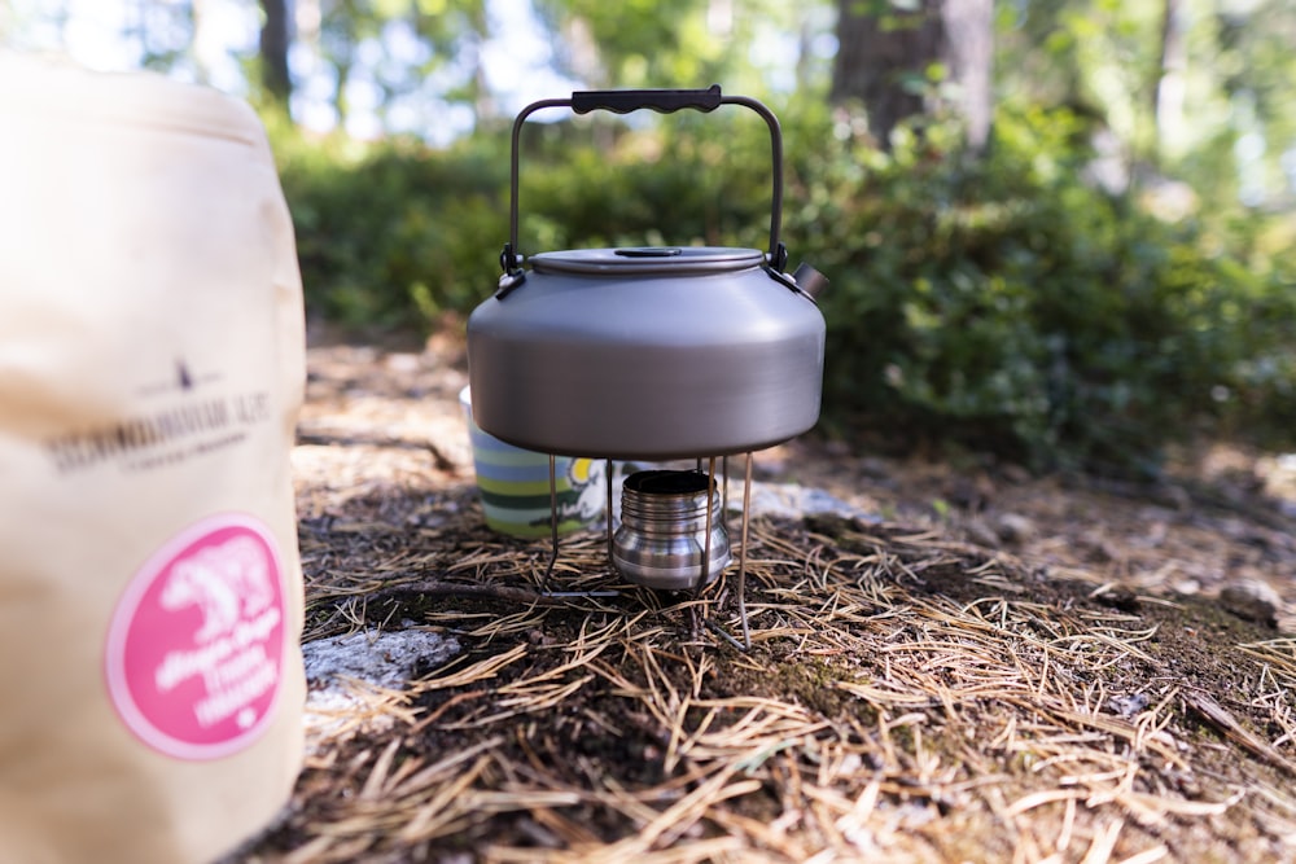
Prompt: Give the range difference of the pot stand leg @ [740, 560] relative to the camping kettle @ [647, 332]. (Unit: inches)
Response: 3.7

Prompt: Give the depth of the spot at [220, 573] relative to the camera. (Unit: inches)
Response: 13.2

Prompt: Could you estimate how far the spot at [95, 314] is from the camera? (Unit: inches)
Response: 11.8

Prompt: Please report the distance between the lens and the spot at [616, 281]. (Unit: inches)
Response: 16.5

